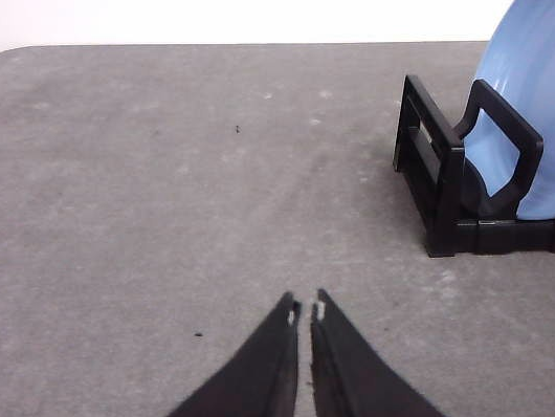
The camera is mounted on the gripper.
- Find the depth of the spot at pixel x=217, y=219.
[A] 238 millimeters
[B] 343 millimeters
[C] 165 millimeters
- B
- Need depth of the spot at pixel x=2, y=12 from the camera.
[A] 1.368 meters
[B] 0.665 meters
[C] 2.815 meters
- B
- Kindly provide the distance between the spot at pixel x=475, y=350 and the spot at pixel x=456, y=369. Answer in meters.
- 0.017 meters
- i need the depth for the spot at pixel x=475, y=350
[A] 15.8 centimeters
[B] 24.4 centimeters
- B
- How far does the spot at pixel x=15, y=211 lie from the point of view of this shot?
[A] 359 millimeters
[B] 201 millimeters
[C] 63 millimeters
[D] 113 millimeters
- A
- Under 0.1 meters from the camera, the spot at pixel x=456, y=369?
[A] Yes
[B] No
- B
